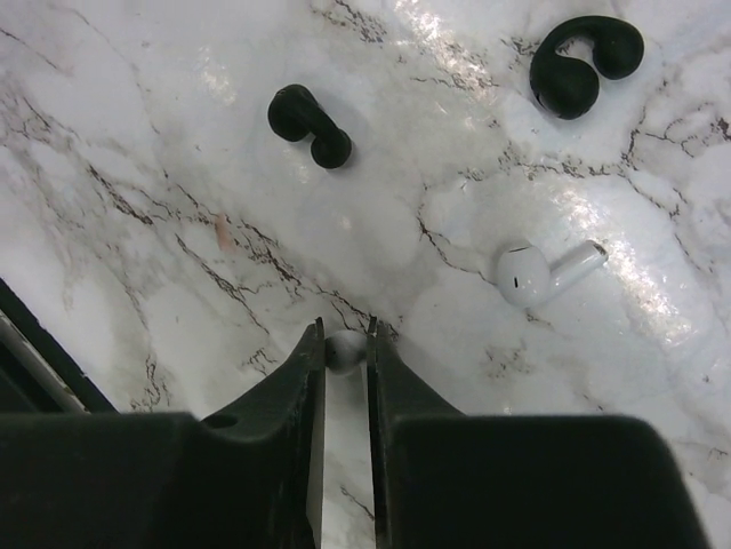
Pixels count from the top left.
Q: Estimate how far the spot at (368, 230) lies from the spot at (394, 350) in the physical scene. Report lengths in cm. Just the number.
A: 4.4
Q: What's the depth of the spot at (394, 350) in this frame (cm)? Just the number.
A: 12.1
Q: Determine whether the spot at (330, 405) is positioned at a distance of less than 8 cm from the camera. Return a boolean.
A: false
